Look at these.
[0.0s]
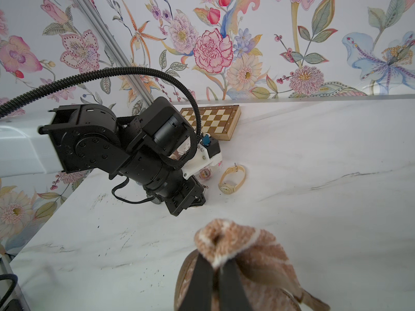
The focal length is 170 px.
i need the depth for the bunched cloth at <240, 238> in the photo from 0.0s 7.8 centimeters.
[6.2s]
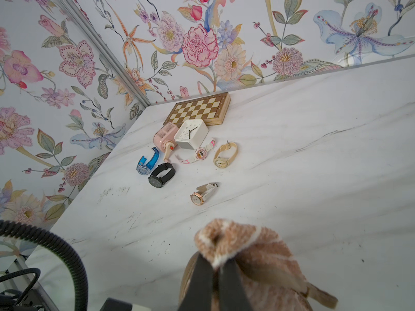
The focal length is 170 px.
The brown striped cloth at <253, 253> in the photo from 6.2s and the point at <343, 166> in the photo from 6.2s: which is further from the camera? The point at <343, 166> in the photo from 6.2s.
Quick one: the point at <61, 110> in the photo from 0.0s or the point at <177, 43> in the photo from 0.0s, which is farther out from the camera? The point at <177, 43> in the photo from 0.0s.
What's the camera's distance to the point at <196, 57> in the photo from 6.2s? 66.0 centimeters.
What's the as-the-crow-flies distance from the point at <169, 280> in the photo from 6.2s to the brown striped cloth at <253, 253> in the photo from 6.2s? 32.0 centimeters.
